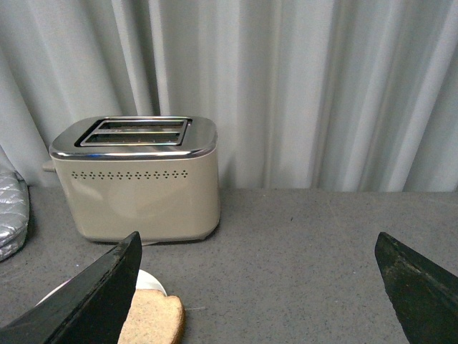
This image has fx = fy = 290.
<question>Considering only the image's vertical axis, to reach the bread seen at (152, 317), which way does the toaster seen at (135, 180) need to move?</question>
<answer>Down</answer>
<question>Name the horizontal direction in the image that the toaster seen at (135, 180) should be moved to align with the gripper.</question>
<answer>Right</answer>
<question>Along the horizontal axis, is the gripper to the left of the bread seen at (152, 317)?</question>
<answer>No</answer>
